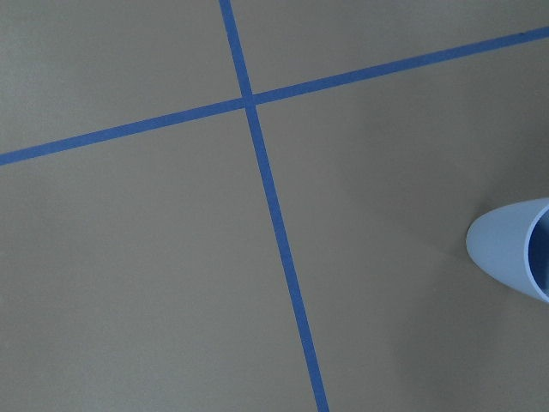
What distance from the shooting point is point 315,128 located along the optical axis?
1.214ft

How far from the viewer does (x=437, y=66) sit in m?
0.37

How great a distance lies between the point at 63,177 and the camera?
1.199ft

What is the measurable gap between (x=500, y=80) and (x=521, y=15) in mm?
65

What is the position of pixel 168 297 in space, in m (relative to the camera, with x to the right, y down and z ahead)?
(-0.097, 0.082, 0.366)

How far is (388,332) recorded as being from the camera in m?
0.37

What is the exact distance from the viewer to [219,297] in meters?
0.37

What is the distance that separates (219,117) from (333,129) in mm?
106

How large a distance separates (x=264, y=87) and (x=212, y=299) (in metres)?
0.20

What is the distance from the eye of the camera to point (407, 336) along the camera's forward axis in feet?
1.21

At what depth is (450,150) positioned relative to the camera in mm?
372

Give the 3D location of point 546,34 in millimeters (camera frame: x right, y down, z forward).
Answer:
(257, -164, 375)

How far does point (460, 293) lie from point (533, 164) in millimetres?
139

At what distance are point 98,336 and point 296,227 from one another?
20.7 cm

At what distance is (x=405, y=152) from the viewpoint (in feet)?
1.22

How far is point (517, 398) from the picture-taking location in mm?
370

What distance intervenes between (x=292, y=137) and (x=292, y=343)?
0.19 meters

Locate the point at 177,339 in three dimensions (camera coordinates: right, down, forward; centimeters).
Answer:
(-8.9, 12.0, 36.5)
